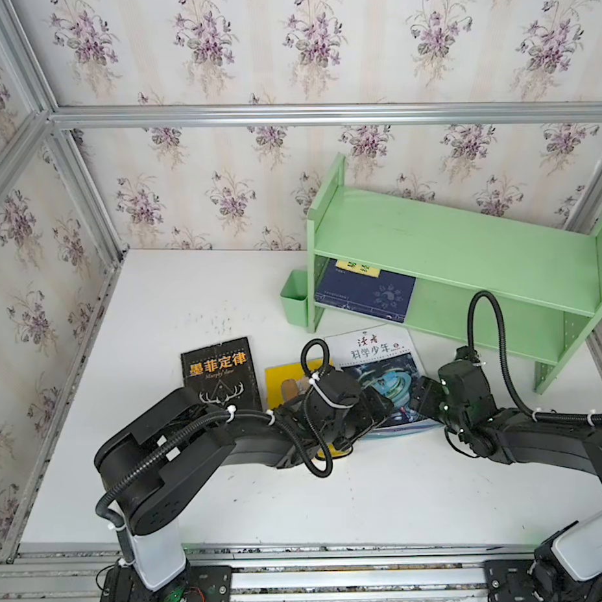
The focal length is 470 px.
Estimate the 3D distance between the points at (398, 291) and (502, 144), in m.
0.446
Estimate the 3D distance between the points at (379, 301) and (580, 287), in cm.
35.5
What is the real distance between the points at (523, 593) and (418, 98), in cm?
93.2
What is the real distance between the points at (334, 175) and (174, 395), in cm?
51.2
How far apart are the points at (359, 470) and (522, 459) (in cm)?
33.2
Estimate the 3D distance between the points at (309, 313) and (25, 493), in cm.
63.0
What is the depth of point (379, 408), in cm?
83.7
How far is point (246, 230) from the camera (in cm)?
123.4
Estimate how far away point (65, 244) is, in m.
1.060
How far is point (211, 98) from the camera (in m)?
1.011
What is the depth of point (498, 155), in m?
1.100
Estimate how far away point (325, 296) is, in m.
0.945
